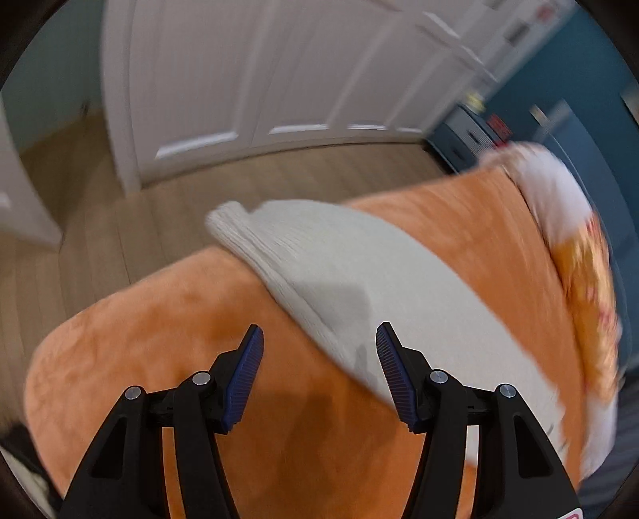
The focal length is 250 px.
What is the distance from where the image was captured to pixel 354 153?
1.14 m

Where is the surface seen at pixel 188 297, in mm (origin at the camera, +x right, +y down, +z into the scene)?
(-76, 17, 128)

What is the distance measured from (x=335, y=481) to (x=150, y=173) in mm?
938

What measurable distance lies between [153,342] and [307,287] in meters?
0.10

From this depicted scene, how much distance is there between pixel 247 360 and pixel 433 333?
0.487 ft

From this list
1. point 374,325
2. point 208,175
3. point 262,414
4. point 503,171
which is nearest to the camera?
point 262,414

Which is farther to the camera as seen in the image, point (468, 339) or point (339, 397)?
point (468, 339)

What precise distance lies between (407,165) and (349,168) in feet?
1.52

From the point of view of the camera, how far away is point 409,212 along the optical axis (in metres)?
0.24

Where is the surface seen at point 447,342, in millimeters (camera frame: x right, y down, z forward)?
(105, 61, 180)

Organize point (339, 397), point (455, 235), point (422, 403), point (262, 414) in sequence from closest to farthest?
1. point (422, 403)
2. point (262, 414)
3. point (339, 397)
4. point (455, 235)

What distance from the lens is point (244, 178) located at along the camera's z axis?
0.83m

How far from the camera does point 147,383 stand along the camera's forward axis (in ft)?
0.32

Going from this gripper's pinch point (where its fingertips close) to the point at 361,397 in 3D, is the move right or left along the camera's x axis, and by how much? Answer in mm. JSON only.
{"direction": "right", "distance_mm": 27}

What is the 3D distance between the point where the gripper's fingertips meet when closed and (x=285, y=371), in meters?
0.03

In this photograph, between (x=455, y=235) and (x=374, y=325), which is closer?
(x=374, y=325)

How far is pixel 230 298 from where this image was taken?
13.9 cm

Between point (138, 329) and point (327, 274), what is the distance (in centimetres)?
12.5

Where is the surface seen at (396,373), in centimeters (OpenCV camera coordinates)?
(2.9, 4.0, 8.6)

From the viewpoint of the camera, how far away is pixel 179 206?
69.8cm

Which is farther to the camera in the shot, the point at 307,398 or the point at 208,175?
the point at 208,175

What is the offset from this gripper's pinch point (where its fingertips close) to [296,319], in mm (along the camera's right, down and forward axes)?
(-14, -4, 19)

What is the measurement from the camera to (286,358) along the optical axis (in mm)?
138

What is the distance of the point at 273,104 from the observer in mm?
697

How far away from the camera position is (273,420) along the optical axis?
11.9 cm

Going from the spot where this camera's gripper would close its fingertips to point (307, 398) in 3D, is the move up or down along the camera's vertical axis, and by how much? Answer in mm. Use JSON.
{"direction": "down", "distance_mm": 42}

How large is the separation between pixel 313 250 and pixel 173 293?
0.10 m
